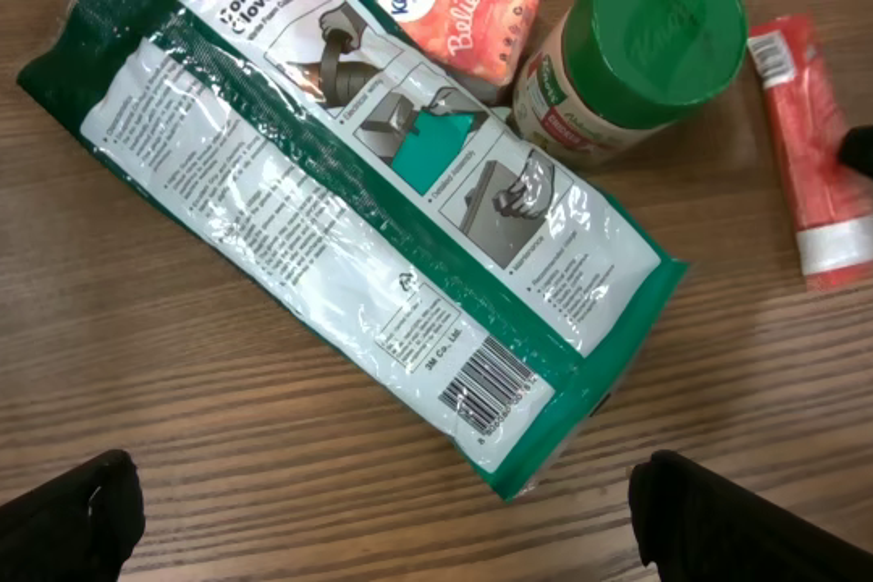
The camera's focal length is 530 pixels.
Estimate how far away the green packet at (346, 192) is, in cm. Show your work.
Real span ≈ 12.0 cm
Edges: (266, 289), (445, 74)
Span in pixels = √((445 - 266)² + (289 - 74)²) = 280 px
Depth = focal length × real span / span in pixels = 530 × 12.0 / 280 = 22.7 cm
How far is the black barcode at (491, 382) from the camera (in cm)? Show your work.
Real span ≈ 3.6 cm
Edges: (462, 419), (513, 356)
Span in pixels = √((513 - 462)² + (419 - 356)²) = 81 px
Depth = focal length × real span / span in pixels = 530 × 3.6 / 81 = 23.6 cm
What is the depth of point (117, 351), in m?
0.242
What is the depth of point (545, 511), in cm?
26.7
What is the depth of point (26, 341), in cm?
23.7
